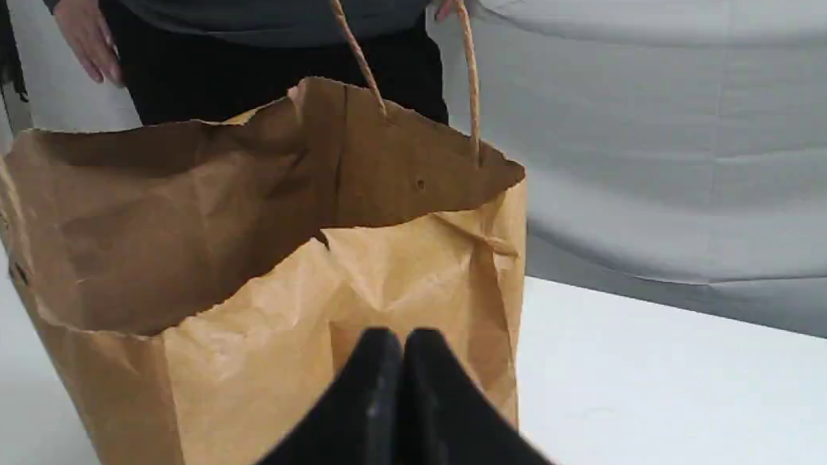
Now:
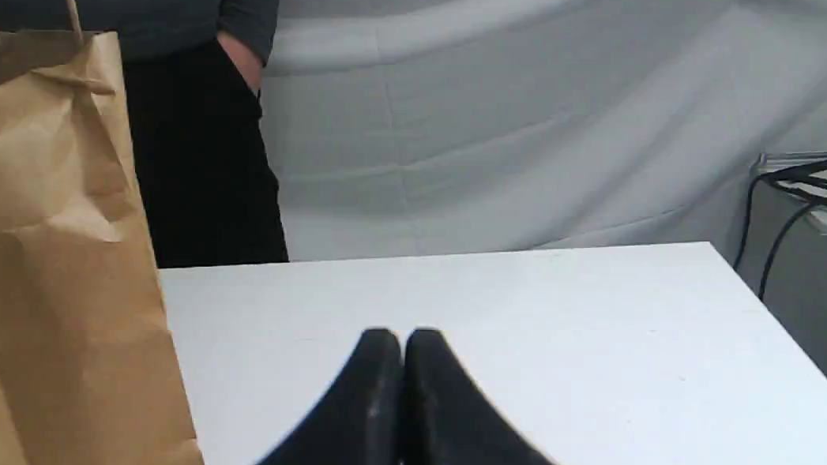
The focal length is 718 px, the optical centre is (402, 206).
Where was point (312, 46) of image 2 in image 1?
[645, 14]
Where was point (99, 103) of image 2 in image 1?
[500, 265]
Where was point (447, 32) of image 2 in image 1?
[818, 19]
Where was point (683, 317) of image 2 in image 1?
out of view
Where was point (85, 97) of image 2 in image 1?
[485, 255]
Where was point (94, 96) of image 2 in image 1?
[495, 257]
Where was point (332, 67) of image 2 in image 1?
[662, 40]
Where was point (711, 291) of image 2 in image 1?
out of view
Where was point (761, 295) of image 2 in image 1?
out of view
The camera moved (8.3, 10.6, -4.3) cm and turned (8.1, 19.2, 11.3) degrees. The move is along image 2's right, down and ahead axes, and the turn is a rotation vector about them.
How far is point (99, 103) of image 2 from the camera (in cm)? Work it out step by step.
In image 1: (500, 265)
Lens distortion: small
Without the rotation = (500, 265) rotated by (-8.1, -19.2, -11.3) degrees = (278, 373)
Disparity in y = 373 − 103 = 270 px
Pixels from centre = 373 − 206 = 167 px
Depth = (focal length × move down − pixels from centre × move ahead) / disparity = (718 × 10.6 − 167 × (-4.3)) / 270 = (7610.8 − (-718.1)) / 270 = 8328.9 / 270 = 30.8 cm
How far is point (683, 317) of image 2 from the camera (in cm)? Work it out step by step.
In image 1: out of view, so can't triangulate
Depth ≈ 58.0 cm
